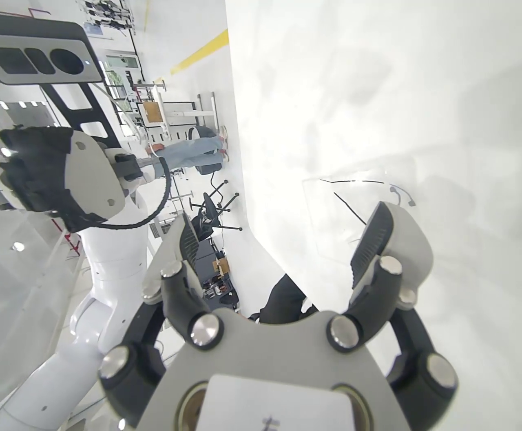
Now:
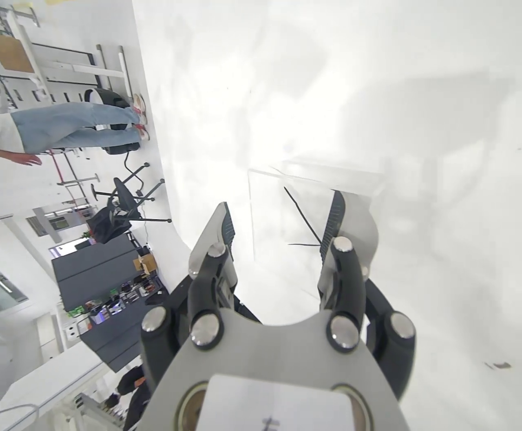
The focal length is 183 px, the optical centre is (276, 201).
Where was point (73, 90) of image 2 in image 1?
[182, 130]
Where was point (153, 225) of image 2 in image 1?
[228, 232]
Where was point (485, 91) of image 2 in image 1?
out of view
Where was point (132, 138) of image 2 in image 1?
[217, 160]
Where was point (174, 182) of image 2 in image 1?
[252, 188]
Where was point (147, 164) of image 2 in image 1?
[226, 181]
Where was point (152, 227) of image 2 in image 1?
[227, 234]
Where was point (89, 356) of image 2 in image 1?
[178, 339]
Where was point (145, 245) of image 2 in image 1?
[221, 249]
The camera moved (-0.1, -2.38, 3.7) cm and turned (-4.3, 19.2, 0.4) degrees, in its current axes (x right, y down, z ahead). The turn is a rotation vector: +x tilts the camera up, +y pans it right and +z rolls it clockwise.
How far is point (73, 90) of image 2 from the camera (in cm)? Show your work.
Same point in image 1: (182, 130)
Lens distortion: small
With the camera's turn undone = (182, 130) rotated by (4.3, -19.2, -0.4) degrees = (76, 90)
Disparity in x = 76 - 73 = 3 px, too small to triangulate
Estimated depth ≈ 209.9 cm
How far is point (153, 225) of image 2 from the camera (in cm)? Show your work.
Same point in image 1: (228, 232)
Lens distortion: small
With the camera's turn undone = (228, 232) rotated by (4.3, -19.2, -0.4) degrees = (154, 222)
Disparity in y = 222 - 225 = -3 px, too small to triangulate
Estimated depth ≈ 319.3 cm
